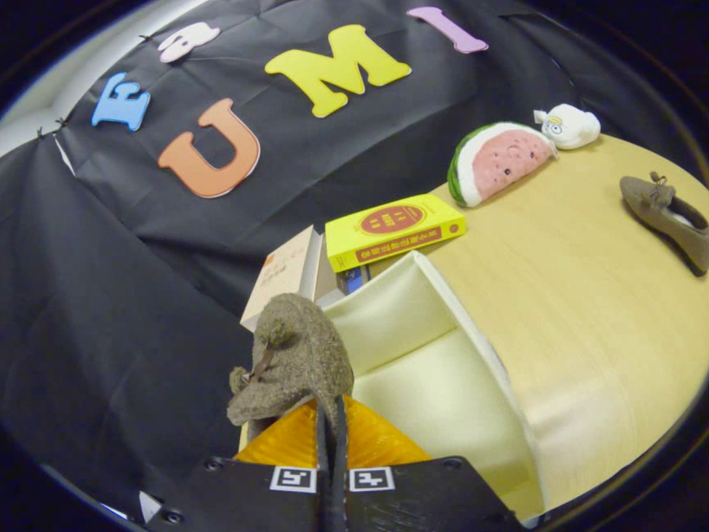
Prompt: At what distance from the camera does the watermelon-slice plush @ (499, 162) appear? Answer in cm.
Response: 45cm

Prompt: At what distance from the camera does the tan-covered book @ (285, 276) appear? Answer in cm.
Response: 49cm

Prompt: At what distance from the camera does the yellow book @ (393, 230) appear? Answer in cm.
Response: 48cm

